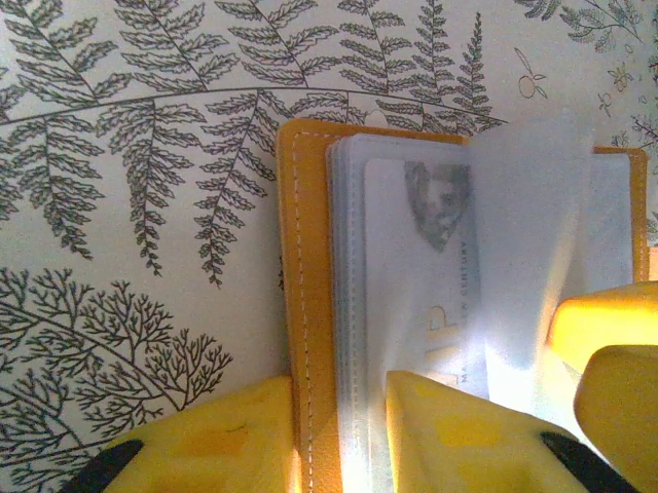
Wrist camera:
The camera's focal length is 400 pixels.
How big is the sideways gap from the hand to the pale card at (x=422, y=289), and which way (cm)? Right: 2.0 centimeters.
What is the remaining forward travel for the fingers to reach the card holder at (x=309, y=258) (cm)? 0.9 centimeters.
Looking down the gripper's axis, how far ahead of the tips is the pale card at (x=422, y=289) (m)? 0.016 meters.
